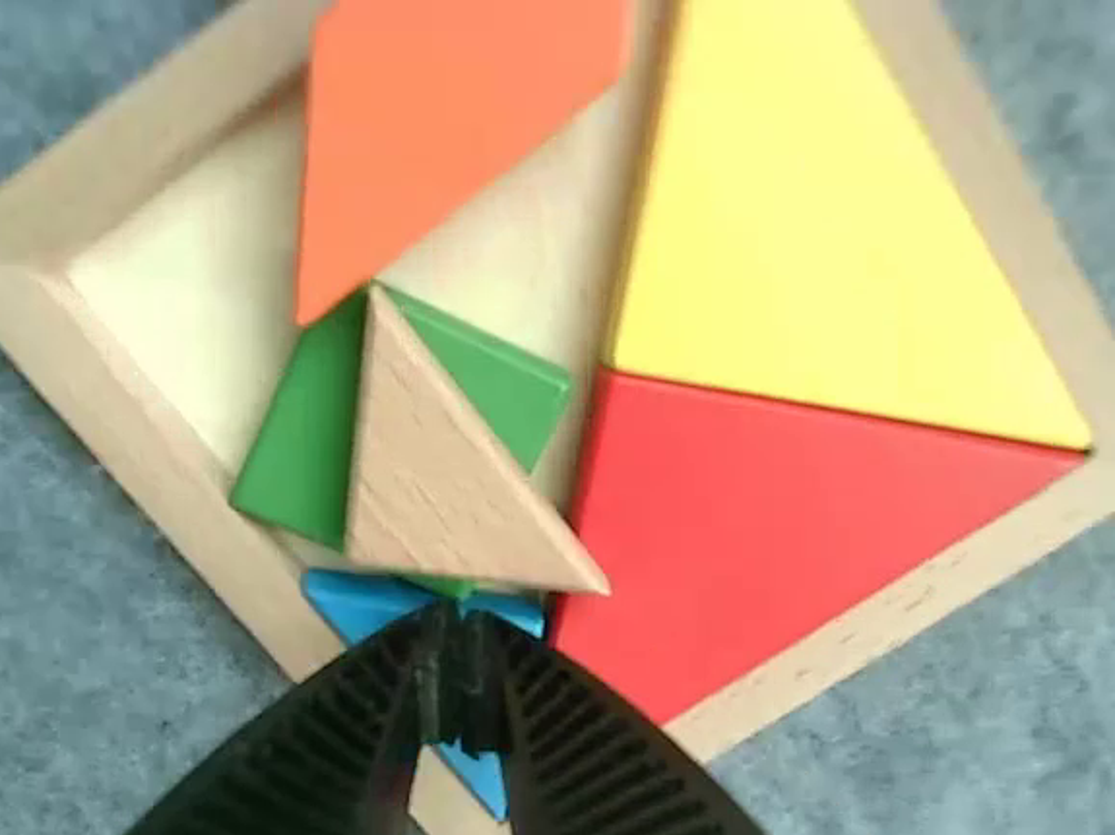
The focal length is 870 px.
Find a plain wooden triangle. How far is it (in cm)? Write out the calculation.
Position in the image: (439, 485)
Opposite edges: (346, 554), (497, 436)
Apparent size = sqrt((497 - 346)^2 + (554 - 436)^2) = 192 px
Actual size ≈ 2.4 cm
Distance = focal length * actual size / apparent size = 870 * 2.4 / 192 = 10.9 cm
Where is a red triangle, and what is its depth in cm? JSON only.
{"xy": [768, 543], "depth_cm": 12.0}
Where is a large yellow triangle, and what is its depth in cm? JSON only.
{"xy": [823, 231], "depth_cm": 11.1}
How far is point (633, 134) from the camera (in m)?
0.114
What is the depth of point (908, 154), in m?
0.109
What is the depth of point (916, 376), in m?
0.116
